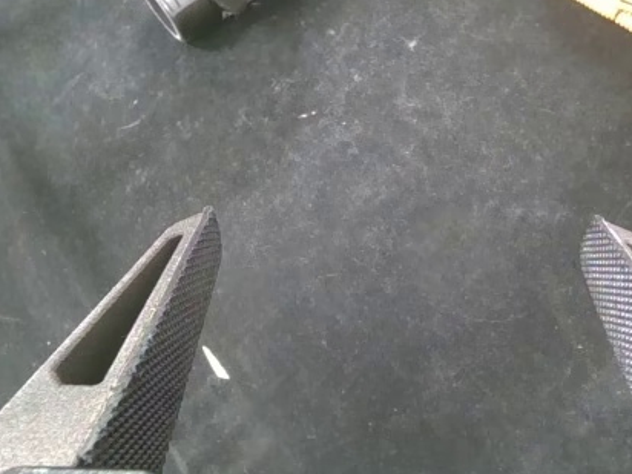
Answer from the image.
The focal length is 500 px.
Q1. camera-to-pixel (92,224) minus camera-to-pixel (591,398)?
A: 6.0 cm
B: 12.6 cm
C: 2.8 cm
D: 26.6 cm
A1. B: 12.6 cm

Q2. What's the distance to pixel (197,143) from the camera position?
A: 6.9 cm
B: 69.4 cm
C: 32.1 cm
D: 14.9 cm
A2. C: 32.1 cm

Q3. In this picture, how far from the camera is pixel (439,270)?
A: 43.4 cm
B: 24.2 cm
C: 77.7 cm
D: 13.5 cm
A3. B: 24.2 cm

